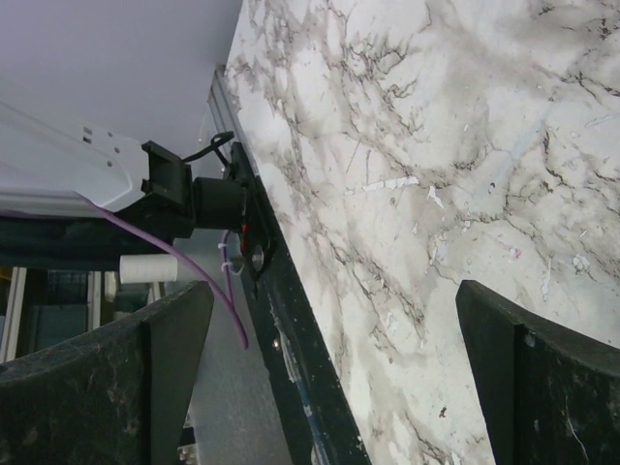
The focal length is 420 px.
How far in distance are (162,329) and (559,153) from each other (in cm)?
17.8

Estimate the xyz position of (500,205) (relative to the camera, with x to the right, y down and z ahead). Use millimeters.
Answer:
(99, -14, 210)

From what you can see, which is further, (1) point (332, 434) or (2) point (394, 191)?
(1) point (332, 434)

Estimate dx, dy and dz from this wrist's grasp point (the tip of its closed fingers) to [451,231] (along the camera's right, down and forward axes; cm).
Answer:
(7.5, -2.0, 9.0)

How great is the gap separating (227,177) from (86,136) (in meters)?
0.21

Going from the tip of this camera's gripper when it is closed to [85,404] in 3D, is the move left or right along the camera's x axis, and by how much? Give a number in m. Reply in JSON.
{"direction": "left", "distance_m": 0.050}

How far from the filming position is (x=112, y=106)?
2.305 ft

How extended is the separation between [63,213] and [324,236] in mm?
621

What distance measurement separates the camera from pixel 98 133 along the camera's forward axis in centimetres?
39.7

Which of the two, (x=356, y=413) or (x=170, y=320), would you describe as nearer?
(x=170, y=320)

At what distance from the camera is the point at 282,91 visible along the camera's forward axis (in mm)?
465

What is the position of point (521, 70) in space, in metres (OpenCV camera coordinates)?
(0.106, -0.081, 0.200)

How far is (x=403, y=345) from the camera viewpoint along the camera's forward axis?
274 millimetres

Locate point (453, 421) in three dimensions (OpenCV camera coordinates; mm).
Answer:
(83, 109, 232)

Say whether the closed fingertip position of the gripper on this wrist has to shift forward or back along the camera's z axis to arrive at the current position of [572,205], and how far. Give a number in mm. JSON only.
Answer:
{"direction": "forward", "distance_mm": 27}

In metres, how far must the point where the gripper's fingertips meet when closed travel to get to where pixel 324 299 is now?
0.22

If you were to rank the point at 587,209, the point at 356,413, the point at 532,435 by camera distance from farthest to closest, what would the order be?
the point at 356,413
the point at 587,209
the point at 532,435

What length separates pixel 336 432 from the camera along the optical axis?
346mm

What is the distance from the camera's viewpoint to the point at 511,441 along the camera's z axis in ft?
0.32

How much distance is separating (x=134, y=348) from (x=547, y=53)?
0.21 meters

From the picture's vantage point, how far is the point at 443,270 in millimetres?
245

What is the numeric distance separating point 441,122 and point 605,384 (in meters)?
0.21

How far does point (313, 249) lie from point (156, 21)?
45.8cm

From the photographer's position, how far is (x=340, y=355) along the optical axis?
1.122 feet

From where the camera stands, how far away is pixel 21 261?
876 millimetres

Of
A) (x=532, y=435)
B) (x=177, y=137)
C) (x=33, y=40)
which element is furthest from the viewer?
(x=177, y=137)

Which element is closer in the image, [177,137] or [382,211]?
[382,211]
